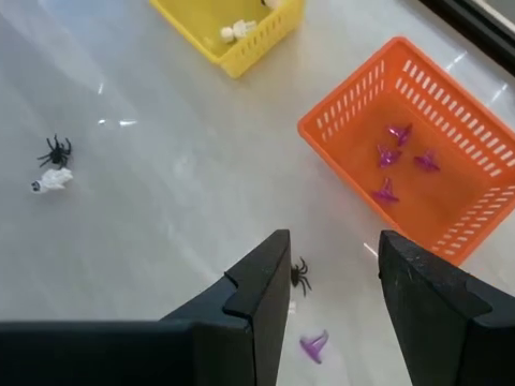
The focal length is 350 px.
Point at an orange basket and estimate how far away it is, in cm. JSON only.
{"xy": [399, 91], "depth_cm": 31.3}
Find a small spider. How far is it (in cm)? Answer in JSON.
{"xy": [298, 271], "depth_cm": 29.5}
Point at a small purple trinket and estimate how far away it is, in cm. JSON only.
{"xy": [313, 344], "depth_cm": 28.5}
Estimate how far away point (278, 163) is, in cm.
31.6
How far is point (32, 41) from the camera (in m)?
0.352
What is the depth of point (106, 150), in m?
0.326
